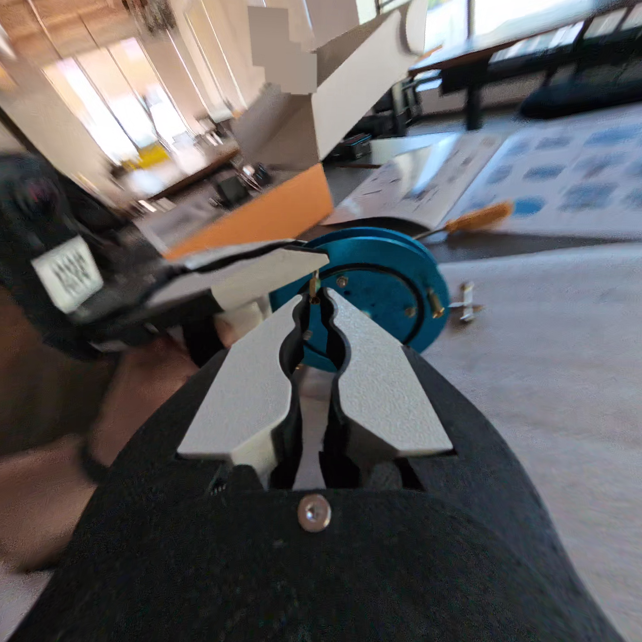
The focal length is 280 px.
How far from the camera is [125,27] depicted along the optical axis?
16.003 feet

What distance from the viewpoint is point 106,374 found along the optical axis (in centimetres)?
166.3

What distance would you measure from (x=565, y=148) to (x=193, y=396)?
21.00 inches

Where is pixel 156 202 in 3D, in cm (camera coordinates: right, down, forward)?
(-68.8, -49.2, 115.1)

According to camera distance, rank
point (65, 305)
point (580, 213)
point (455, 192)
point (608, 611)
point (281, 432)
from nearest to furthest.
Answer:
point (281, 432) → point (608, 611) → point (65, 305) → point (580, 213) → point (455, 192)

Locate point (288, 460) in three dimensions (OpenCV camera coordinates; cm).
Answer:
(-2.4, 9.9, 20.0)

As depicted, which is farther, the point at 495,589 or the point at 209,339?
the point at 209,339

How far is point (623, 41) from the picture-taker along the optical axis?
0.844 metres

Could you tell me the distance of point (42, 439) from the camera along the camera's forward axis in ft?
4.963

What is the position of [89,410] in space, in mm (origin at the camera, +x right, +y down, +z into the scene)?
(-1283, 494, 1540)

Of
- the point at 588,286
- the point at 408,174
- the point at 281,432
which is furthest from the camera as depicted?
the point at 408,174

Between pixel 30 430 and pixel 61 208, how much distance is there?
87.15 inches

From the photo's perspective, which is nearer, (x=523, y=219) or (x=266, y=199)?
(x=523, y=219)

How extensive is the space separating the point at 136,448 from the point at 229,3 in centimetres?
681.7

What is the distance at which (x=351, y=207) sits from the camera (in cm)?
47.8

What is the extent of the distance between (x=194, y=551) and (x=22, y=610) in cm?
25.4

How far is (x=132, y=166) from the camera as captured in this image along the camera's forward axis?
2.884 m

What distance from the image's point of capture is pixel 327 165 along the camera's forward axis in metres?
0.769

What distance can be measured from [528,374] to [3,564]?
1.262ft

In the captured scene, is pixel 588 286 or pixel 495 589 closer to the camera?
pixel 495 589

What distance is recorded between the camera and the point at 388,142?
732 millimetres

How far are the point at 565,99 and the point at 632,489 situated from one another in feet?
5.586

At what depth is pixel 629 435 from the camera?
14.8cm
